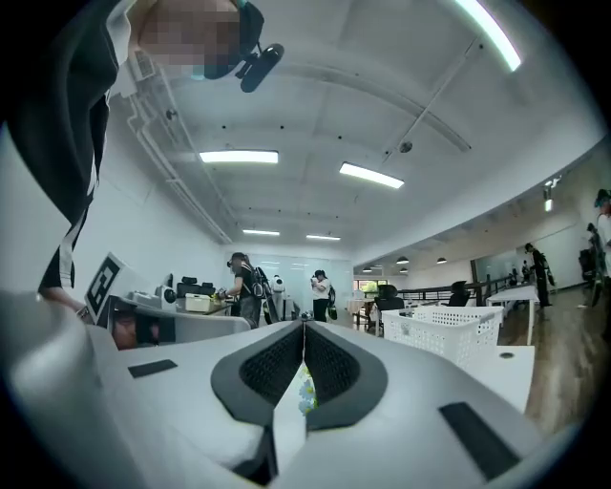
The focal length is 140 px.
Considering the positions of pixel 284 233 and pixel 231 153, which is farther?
pixel 284 233

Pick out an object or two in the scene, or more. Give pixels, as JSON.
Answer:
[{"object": "flowers", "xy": [306, 390]}, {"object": "basket", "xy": [445, 329]}]

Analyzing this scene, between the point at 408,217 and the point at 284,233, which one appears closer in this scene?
the point at 408,217

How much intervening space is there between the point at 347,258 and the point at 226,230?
499.6 centimetres

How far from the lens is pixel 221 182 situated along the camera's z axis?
3.362 metres

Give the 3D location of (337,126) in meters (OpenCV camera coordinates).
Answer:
(0.538, -2.041, 1.986)

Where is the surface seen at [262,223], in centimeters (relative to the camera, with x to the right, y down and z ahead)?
(-170.7, -90.7, 546.2)

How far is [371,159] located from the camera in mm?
2595

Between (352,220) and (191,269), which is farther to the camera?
(352,220)

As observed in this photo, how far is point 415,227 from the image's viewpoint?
3.019 metres

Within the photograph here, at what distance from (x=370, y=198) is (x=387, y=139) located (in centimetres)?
189.3

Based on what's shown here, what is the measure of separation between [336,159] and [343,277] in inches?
169.34

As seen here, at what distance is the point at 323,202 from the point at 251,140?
2.636m

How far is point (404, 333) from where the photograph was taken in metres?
0.323

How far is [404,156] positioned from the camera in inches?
89.24

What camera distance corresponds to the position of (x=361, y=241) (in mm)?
5570

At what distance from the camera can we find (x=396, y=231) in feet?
12.100

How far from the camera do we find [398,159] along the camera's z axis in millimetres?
2390
